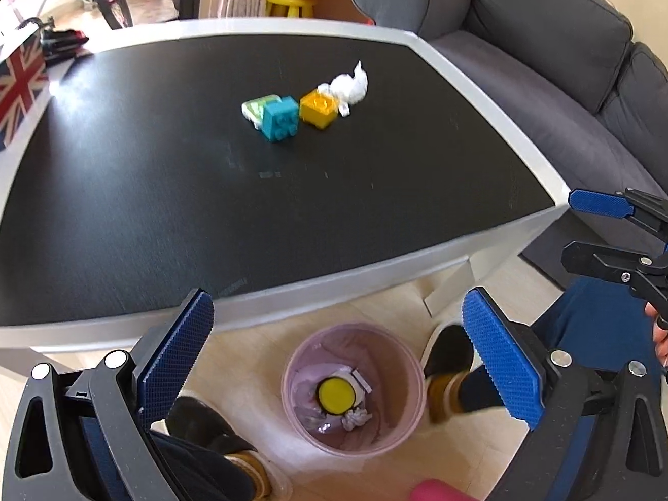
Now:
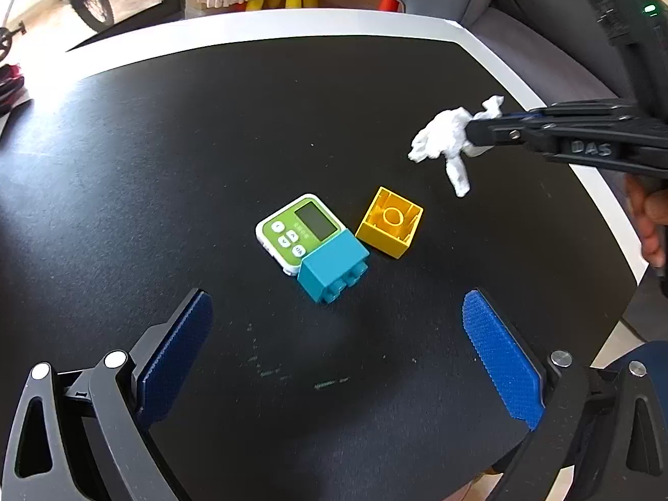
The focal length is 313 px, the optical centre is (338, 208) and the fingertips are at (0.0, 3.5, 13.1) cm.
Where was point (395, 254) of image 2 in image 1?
[321, 125]
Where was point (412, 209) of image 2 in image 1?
[333, 101]
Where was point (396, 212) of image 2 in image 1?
[322, 100]
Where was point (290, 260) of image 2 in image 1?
[258, 116]
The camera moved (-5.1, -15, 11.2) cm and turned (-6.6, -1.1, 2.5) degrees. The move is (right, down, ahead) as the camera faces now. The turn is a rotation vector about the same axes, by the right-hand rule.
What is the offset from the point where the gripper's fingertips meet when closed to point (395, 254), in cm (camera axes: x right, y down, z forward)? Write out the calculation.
Match in image 1: (321, 125)
Lens distortion: small
Without the rotation = (321, 125) rotated by (6.6, 1.1, -2.5) degrees = (322, 86)
Parallax in y = 86 - 254 = -168 px
Pixels from centre = 86 - 208 = -122 px
Depth = (focal length * move down - pixels from centre * move ahead) / parallax = (313 * (-15) - (-122) * 11.2) / (-168) = (-4695 - (-1366.4)) / (-168) = -3328.6 / (-168) = 19.8 cm
Right of the camera = (x - centre x) * depth / focal length = (395 - 338) * 19.8 / 313 = 3.6 cm
Down from the camera = (y - centre y) * depth / focal length = (254 - 208) * 19.8 / 313 = 2.9 cm
From the fingertips = (right, down, depth) - fingertips = (3.6, 2.9, 19.8) - (0.0, 3.5, 13.1) = (3.6, -0.6, 6.7) cm
Would closing now pinch that exact spot? no
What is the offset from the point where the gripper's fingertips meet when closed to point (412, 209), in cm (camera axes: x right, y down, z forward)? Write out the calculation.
Match in image 1: (333, 101)
Lens distortion: small
Without the rotation = (333, 101) rotated by (6.6, 1.1, -2.5) degrees = (333, 59)
Parallax in y = 59 - 209 = -150 px
Pixels from centre = 59 - 208 = -149 px
Depth = (focal length * move down - pixels from centre * move ahead) / parallax = (313 * (-15) - (-149) * 11.2) / (-150) = (-4695 - (-1668.8)) / (-150) = -3026.2 / (-150) = 20.2 cm
Right of the camera = (x - centre x) * depth / focal length = (412 - 338) * 20.2 / 313 = 4.8 cm
Down from the camera = (y - centre y) * depth / focal length = (209 - 208) * 20.2 / 313 = 0.1 cm
From the fingertips = (right, down, depth) - fingertips = (4.8, 0.1, 20.2) - (0.0, 3.5, 13.1) = (4.8, -3.4, 7.1) cm
Would closing now pinch that exact spot? no
